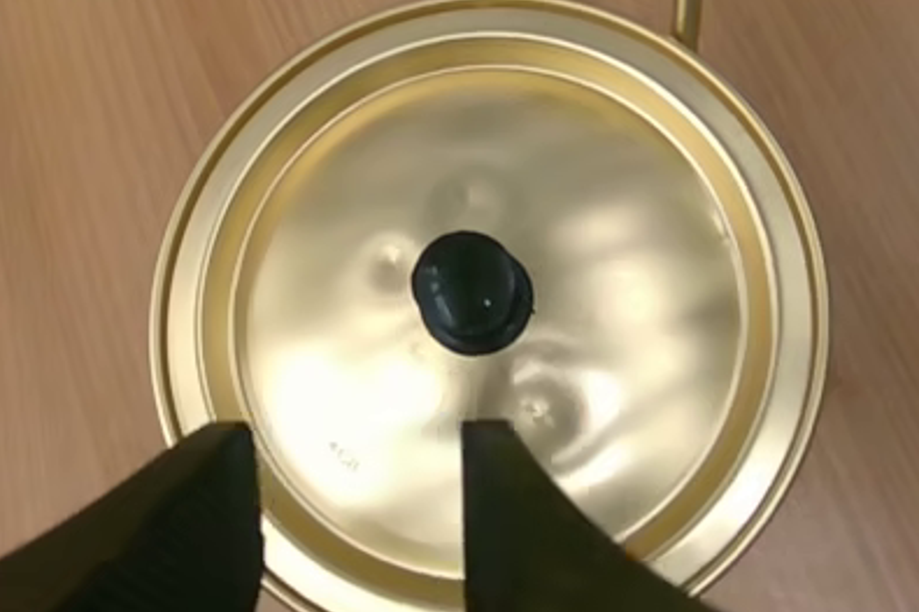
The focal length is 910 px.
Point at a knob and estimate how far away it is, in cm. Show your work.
Location: (468, 299)
Opposite edges: (424, 247), (515, 338)
Apparent size = √((515 - 424)² + (338 - 247)²) = 129 px
Physical size ≈ 2.9 cm
Distance from the camera = focal length · physical size / apparent size = 910 · 2.9 / 129 = 20.5 cm
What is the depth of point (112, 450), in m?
0.31
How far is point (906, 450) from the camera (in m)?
0.27
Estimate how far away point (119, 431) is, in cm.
30.9
